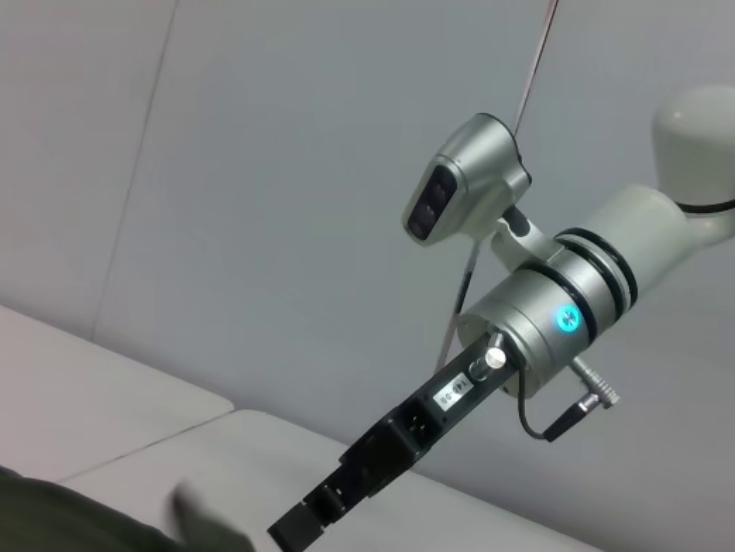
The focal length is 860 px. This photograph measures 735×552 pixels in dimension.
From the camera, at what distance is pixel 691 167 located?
0.508 metres

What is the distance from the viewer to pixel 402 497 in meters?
0.751

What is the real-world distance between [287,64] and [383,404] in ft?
1.142

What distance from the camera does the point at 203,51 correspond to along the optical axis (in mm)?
873

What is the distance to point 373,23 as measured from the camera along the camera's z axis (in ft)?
2.693

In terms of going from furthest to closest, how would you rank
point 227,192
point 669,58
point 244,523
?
point 227,192 > point 669,58 > point 244,523

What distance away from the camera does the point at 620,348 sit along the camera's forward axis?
770 millimetres

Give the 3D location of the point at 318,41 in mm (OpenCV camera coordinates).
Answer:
(-48, -229, 838)

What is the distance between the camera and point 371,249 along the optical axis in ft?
2.730

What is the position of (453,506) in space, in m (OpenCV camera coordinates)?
(0.076, 0.203, 0.767)

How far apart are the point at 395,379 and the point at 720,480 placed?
0.295 metres

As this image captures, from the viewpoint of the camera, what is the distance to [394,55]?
2.678 ft

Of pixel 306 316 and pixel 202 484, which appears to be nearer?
pixel 202 484

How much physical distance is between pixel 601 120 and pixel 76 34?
0.550m

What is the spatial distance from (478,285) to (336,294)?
14.1 cm

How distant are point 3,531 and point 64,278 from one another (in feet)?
1.538

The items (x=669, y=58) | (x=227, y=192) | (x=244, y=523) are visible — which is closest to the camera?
(x=244, y=523)

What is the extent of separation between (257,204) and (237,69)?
0.137 m

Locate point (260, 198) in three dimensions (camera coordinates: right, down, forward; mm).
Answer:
(-108, -79, 863)

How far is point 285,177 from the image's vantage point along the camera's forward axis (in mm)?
854

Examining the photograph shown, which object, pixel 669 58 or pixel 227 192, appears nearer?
pixel 669 58

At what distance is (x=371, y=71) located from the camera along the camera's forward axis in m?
0.823
